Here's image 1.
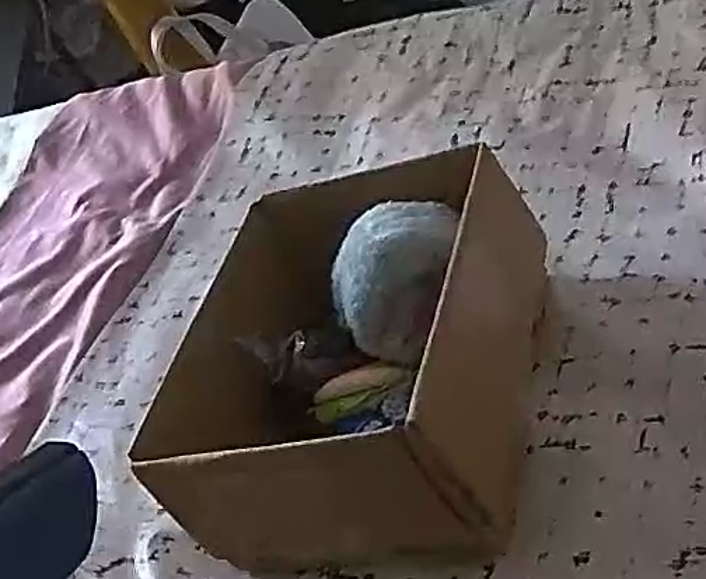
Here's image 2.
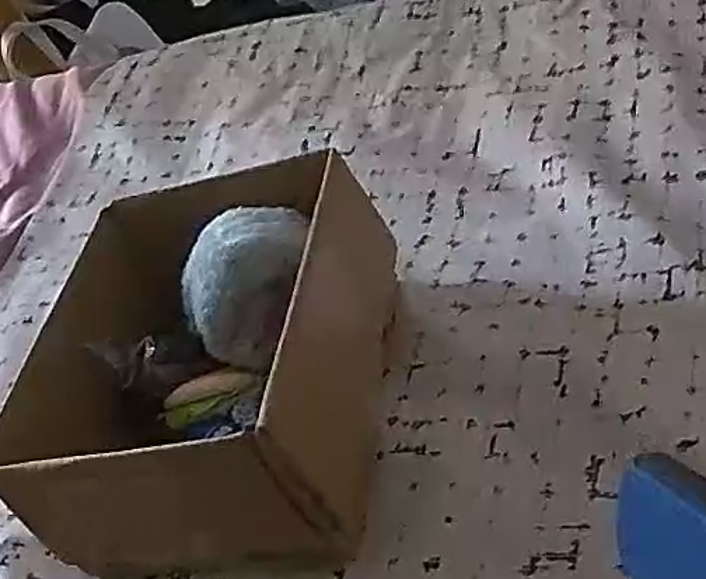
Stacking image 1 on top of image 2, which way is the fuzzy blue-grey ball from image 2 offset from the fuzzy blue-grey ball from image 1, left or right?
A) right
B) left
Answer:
B)
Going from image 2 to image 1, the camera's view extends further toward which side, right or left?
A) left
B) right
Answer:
A)
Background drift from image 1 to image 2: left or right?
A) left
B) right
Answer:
A)
